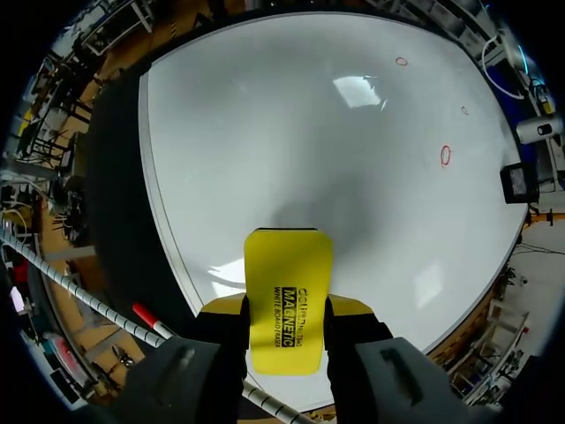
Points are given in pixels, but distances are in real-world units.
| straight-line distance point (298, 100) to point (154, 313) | 295 mm |
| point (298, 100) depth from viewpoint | 165 mm |
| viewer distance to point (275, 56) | 166 mm |
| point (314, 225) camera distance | 163 mm |
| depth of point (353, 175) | 165 mm |
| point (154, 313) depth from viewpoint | 162 mm |
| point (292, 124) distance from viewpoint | 164 mm |
